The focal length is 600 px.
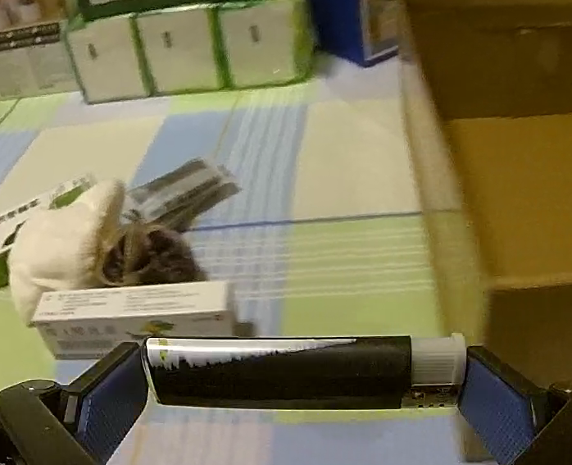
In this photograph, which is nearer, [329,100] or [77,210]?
[77,210]

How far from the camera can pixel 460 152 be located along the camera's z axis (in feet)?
1.613

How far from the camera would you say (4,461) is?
85mm

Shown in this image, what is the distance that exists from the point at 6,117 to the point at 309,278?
17.97 inches

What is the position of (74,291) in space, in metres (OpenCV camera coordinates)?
(-0.135, 0.038, 0.374)

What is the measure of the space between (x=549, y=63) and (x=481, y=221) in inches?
6.89

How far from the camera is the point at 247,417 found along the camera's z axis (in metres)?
0.335

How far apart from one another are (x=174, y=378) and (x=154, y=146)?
46.3 cm

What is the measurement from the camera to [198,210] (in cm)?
48.3

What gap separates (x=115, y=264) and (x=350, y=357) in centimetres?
29.1

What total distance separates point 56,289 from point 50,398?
12.70 inches

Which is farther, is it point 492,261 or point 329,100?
point 329,100

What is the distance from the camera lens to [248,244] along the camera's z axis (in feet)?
1.475

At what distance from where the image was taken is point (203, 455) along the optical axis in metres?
0.318

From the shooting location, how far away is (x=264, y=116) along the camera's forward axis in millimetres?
583

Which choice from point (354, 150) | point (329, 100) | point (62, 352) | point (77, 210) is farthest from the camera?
point (329, 100)

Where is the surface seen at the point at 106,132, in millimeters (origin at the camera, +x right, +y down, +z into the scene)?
(-183, -101, 602)

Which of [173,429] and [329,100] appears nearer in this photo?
[173,429]

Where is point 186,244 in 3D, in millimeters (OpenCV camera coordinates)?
(-68, 9, 417)

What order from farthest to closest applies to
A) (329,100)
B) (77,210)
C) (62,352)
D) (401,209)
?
(329,100) → (401,209) → (77,210) → (62,352)

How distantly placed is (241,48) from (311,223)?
238mm

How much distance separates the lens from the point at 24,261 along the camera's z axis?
16.10 inches

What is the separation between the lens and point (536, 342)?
0.228 meters
